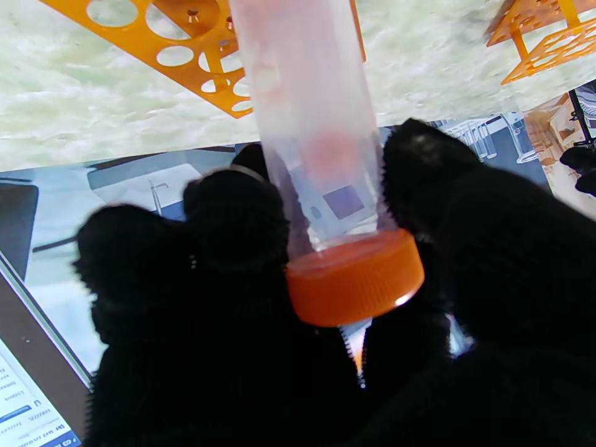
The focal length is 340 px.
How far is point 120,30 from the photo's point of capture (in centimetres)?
13.6

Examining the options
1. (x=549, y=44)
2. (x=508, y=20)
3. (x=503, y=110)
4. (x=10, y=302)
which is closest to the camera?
(x=549, y=44)

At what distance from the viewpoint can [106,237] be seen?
2.84 inches

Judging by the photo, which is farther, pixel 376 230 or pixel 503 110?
pixel 503 110

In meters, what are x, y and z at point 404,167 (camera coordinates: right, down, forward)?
(0.027, -0.014, 0.084)

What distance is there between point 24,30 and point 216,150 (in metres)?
0.419

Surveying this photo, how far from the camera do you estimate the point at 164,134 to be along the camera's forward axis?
0.364 m

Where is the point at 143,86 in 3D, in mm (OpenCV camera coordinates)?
(-122, -108, 272)

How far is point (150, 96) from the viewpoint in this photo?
28.7cm

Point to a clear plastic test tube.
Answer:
(313, 124)

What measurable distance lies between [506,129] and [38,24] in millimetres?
1282

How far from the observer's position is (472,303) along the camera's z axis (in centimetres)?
6.0

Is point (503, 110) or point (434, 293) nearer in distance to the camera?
point (434, 293)

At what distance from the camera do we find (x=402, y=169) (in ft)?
0.279

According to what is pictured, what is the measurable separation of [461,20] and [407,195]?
0.320m

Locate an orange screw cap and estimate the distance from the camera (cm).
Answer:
(354, 285), 8.3 cm

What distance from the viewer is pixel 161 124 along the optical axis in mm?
341

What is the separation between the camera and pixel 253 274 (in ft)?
0.267
